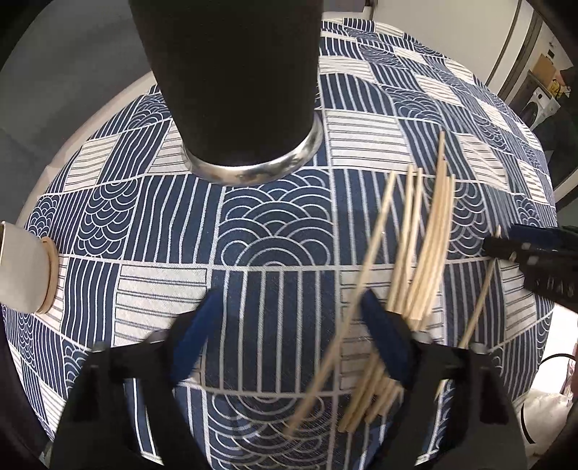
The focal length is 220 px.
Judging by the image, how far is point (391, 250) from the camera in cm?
13.1

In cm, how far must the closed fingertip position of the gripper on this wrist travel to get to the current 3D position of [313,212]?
5.3

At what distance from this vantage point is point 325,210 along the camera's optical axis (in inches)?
5.58

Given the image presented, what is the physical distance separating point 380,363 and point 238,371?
0.263 ft

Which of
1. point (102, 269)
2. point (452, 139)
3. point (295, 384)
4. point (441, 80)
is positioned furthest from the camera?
point (441, 80)

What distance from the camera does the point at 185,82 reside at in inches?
3.20

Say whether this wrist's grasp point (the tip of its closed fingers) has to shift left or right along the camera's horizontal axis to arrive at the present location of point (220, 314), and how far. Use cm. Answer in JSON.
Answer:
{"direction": "left", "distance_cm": 3.8}

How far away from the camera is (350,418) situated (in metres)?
0.092

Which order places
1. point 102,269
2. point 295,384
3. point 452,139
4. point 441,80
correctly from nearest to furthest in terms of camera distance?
point 295,384 → point 102,269 → point 452,139 → point 441,80

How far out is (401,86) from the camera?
0.211m

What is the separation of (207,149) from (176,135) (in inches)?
2.94

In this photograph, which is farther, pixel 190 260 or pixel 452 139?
pixel 452 139

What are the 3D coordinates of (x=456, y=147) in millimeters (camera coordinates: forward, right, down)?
(170, 177, -93)

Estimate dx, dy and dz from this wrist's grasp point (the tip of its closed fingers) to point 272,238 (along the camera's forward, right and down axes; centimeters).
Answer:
(0.4, -0.9, -3.3)

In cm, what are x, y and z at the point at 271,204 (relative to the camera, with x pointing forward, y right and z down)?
(14.3, -1.1, -2.1)

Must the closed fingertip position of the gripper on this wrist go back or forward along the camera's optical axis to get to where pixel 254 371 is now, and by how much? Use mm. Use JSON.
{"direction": "back", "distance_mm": 25}

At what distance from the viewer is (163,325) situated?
0.113 m

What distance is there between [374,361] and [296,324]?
0.051 metres

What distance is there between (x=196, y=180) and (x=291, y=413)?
16.7 centimetres

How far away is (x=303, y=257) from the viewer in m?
0.130

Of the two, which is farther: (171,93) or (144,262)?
(144,262)

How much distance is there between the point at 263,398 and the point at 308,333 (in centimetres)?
4.7

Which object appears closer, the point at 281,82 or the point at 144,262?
the point at 281,82

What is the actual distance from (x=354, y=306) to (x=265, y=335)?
0.053 metres

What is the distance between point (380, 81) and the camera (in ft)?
0.691

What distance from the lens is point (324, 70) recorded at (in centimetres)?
21.4

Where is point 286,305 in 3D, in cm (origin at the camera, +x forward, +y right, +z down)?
(11.9, -0.1, 3.9)
